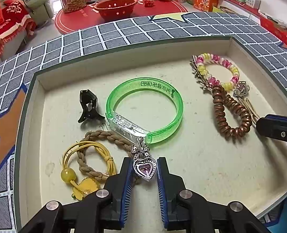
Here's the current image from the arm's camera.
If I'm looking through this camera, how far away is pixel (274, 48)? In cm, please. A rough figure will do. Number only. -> 27
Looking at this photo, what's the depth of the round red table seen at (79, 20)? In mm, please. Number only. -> 662
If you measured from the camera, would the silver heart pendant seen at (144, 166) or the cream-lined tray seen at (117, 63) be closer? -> silver heart pendant
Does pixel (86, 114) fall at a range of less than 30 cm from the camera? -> Yes
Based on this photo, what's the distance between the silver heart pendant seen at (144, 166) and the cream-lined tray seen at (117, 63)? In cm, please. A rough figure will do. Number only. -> 14
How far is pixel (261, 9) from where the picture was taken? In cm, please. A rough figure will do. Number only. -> 130
